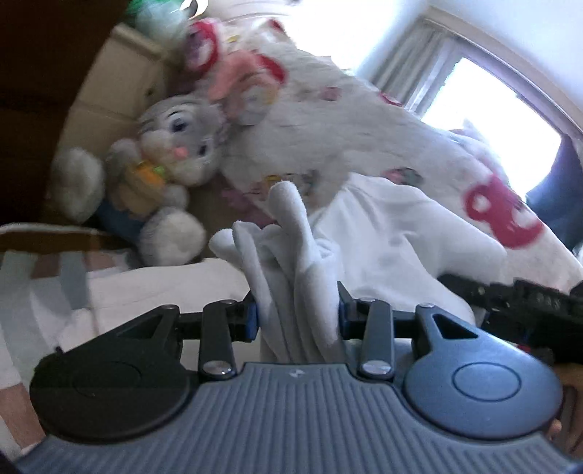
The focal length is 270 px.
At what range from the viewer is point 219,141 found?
55.7cm

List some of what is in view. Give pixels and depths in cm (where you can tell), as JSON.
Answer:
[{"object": "grey bunny toy", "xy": [171, 145], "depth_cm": 44.8}, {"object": "bright window", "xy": [491, 120]}]

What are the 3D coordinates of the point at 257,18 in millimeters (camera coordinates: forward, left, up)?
(680, 120, 685)

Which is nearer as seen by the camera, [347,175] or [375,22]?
[347,175]

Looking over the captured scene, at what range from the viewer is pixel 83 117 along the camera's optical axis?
1.239 ft

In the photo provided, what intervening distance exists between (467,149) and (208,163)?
0.595 m

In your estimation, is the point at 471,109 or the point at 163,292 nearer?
the point at 163,292

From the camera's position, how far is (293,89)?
58.7 cm

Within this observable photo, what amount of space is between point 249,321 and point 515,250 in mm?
594

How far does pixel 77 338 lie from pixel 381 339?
9.17 inches

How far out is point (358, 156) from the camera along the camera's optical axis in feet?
1.756

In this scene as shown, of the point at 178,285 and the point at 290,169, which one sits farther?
the point at 290,169

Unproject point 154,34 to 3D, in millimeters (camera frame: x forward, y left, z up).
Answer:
(384, 280, 392)

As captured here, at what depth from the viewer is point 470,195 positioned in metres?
0.480

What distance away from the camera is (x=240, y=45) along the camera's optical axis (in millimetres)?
607

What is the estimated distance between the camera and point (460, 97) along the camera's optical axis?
7.130 feet

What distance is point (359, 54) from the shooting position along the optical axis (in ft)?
6.432

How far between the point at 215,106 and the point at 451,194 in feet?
1.713
